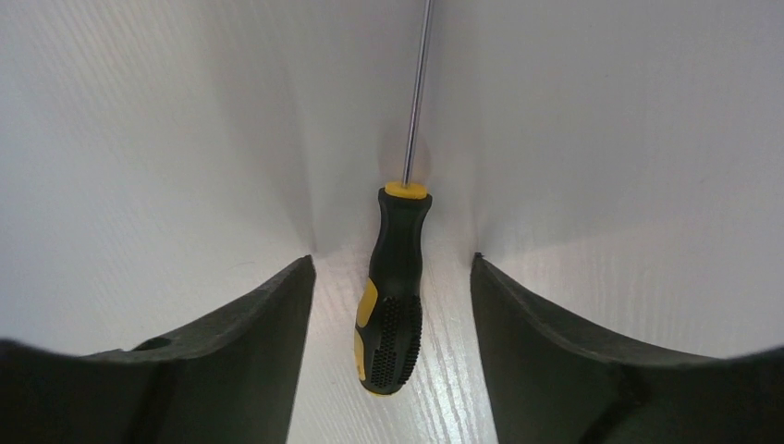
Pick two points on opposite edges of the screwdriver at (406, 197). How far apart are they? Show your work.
Actual span: about 1.8 cm
Edges: (378, 195), (432, 199)
Apparent span = sqrt((432 - 378)^2 + (199 - 195)^2) = 54 px
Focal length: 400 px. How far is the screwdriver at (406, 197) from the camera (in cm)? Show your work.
Distance from the camera = focal length * actual span / apparent span = 400 * 1.8 / 54 = 13.3 cm
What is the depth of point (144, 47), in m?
0.131
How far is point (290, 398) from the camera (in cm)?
11.7
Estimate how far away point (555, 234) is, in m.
0.149
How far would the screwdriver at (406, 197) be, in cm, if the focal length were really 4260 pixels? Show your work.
Distance from the camera = focal length * actual span / apparent span = 4260 * 1.8 / 54 = 142.0 cm
